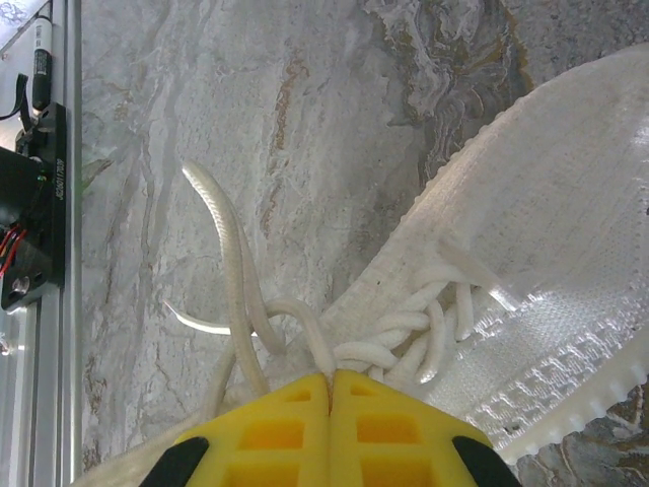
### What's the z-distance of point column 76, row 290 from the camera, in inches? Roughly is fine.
12 inches.

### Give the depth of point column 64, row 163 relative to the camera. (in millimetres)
358 millimetres.

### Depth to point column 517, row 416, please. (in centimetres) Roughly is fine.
12 centimetres.

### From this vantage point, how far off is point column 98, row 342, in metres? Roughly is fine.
0.27 metres.

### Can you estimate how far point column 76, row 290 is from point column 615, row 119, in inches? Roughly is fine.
13 inches.

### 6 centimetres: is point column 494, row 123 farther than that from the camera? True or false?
True.

